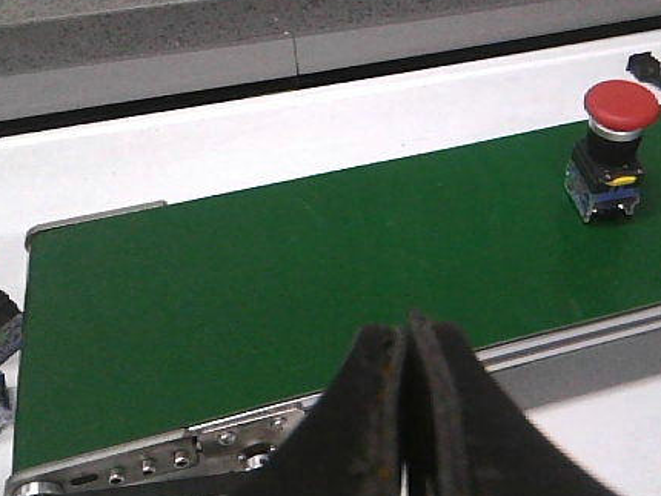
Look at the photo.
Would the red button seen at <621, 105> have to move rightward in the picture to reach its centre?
no
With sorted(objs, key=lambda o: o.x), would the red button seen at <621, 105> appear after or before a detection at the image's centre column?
after
